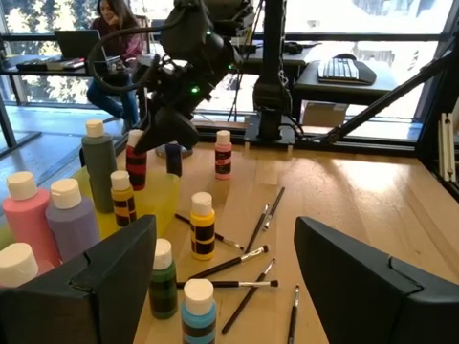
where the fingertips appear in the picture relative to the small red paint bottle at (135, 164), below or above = below
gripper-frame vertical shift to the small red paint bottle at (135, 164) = down: 10.3 cm
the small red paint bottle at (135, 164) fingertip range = 41.6 cm
